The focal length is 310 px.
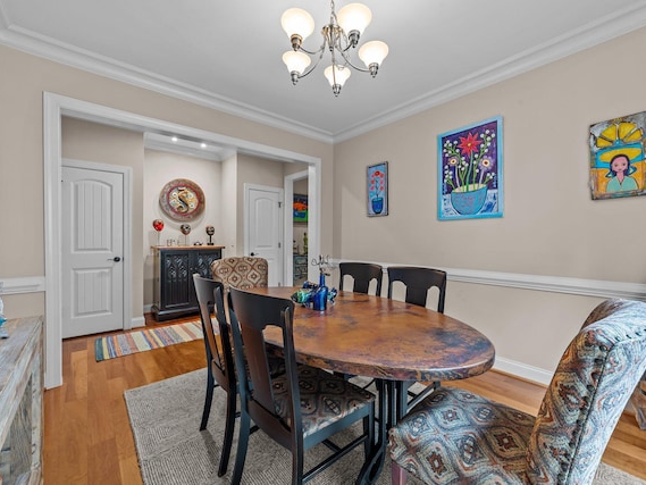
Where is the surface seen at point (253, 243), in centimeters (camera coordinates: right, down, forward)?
(-113, 2, 504)

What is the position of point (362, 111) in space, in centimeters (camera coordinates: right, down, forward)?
(44, -145, 344)

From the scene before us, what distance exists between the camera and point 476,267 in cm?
279

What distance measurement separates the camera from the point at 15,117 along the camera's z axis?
7.08 ft

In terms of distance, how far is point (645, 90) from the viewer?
1945mm

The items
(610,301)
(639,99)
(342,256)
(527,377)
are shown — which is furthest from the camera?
(342,256)

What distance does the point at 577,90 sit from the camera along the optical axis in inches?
87.1

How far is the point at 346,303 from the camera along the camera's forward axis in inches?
75.2

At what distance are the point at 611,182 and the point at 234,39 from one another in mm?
2761

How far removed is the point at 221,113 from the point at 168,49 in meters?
0.88

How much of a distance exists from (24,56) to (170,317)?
10.0 feet

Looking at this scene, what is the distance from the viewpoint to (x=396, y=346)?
1185mm

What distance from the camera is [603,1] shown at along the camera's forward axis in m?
1.85

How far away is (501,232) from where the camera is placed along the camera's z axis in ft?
8.58

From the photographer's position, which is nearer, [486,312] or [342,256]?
[486,312]

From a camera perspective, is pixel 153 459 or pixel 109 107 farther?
pixel 109 107

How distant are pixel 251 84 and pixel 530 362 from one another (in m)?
3.36

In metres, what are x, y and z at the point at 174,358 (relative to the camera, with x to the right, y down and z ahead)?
(-1.39, 1.08, 2.89)

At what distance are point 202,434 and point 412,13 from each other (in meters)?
2.82

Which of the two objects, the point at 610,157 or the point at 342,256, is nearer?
the point at 610,157

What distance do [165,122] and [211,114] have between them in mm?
475

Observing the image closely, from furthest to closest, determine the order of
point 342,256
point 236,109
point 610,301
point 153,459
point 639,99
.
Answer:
point 342,256 → point 236,109 → point 639,99 → point 153,459 → point 610,301

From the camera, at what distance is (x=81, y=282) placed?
3.50 m
